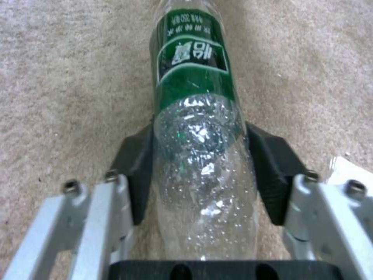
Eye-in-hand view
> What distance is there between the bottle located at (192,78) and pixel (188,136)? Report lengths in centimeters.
2.6 centimeters.
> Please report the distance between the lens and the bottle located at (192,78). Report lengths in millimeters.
105 millimeters.
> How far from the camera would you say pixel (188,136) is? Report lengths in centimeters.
9.8 centimeters.
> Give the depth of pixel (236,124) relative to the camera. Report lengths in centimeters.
10.5 centimeters.
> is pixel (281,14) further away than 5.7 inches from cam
Yes.
